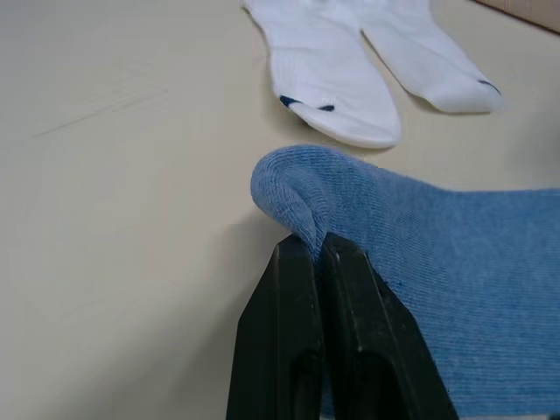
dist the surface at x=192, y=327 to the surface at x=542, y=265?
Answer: 132 millimetres.
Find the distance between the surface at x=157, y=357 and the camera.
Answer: 117 millimetres.
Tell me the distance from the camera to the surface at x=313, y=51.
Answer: 270 millimetres.
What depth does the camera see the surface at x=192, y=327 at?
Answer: 124 millimetres.
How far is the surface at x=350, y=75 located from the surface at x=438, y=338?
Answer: 203 millimetres.
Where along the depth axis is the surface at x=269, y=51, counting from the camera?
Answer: 270 millimetres.
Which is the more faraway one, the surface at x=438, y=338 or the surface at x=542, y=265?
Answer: The surface at x=542, y=265.
